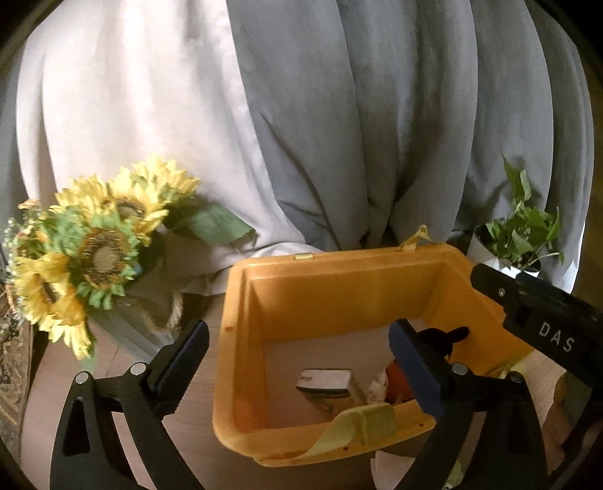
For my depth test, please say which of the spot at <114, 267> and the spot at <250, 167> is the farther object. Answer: The spot at <250, 167> sits farther back.
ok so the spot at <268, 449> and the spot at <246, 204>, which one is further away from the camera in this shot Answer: The spot at <246, 204>.
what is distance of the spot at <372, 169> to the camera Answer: About 30 centimetres from the camera.
